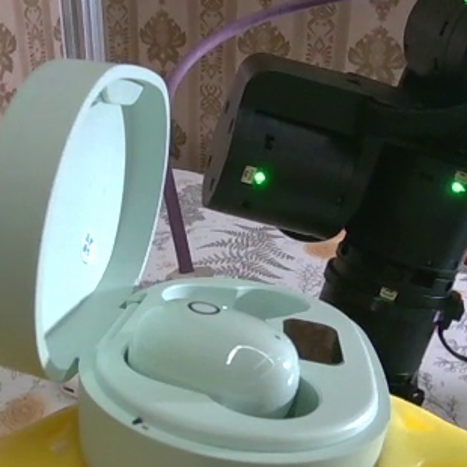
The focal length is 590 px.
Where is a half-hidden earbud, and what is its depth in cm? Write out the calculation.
Pixel: (204, 347)
Endpoints: (138, 322), (297, 384)
Size in pixels = sqrt((297 - 138)**2 + (384 - 322)**2) = 171 px
Actual size ~ 2.4 cm
Distance from the camera = focal length * actual size / size in pixels = 590 * 2.4 / 171 = 8.3 cm
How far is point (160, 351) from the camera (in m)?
0.08
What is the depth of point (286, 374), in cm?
7.8
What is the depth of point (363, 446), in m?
0.07
